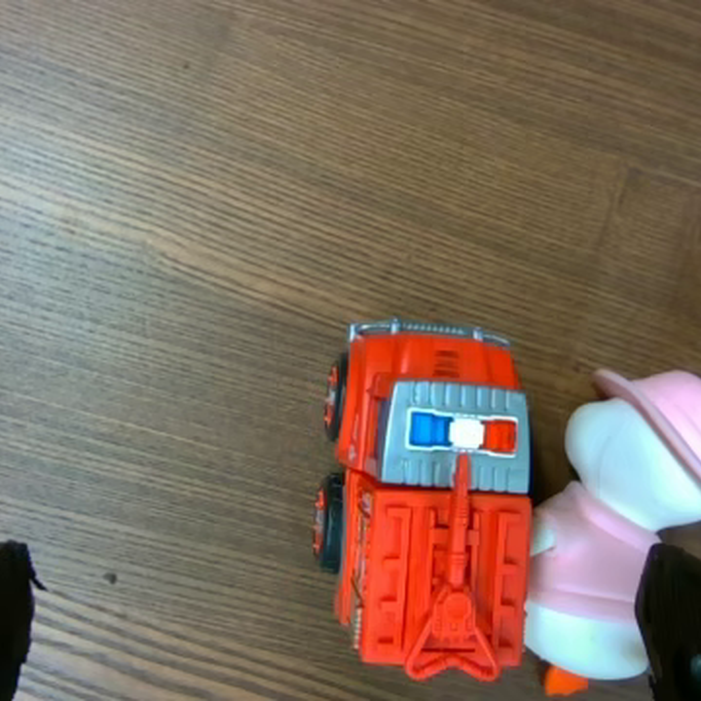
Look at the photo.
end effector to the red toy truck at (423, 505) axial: 2.4 inches
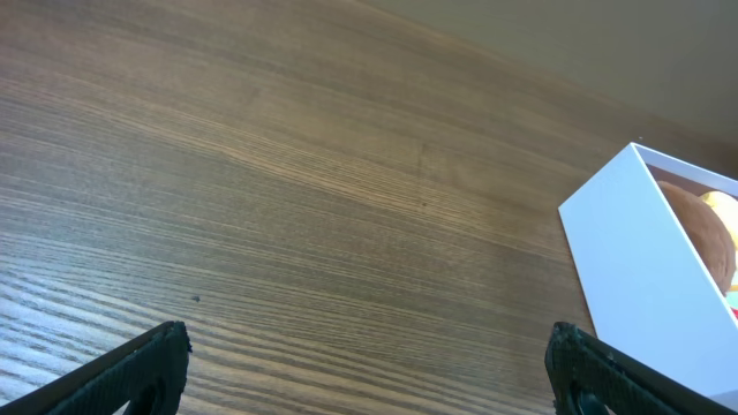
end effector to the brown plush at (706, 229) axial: 6.5 inches
